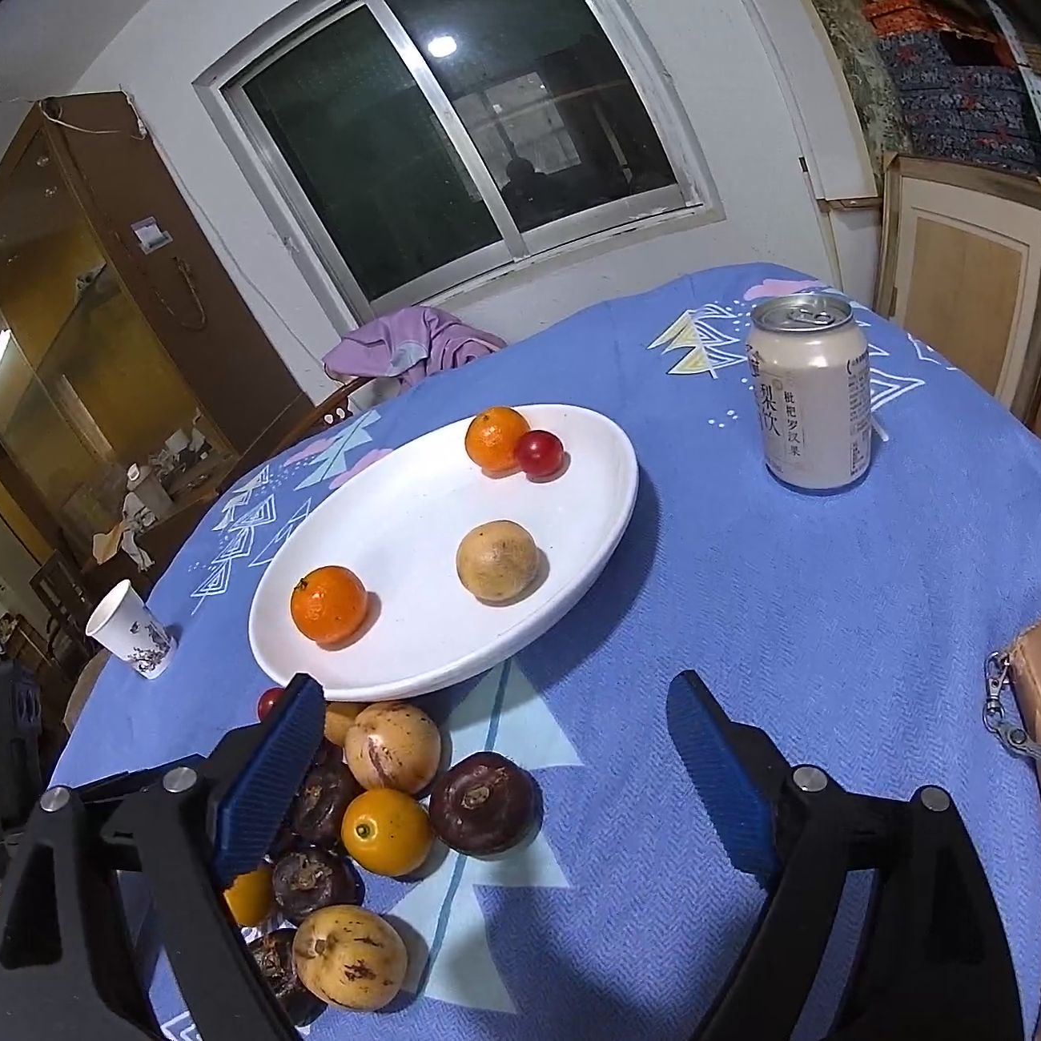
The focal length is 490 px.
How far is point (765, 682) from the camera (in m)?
0.166
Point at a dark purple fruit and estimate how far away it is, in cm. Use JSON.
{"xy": [484, 800], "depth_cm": 16.6}
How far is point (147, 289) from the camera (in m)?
0.907
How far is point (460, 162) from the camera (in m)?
1.102
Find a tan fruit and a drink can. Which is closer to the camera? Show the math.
Tan fruit: at (496, 560), depth: about 23.7 cm
Drink can: at (807, 401), depth: about 18.6 cm
Comparison: 18.6 < 23.7
Closer to the camera: drink can
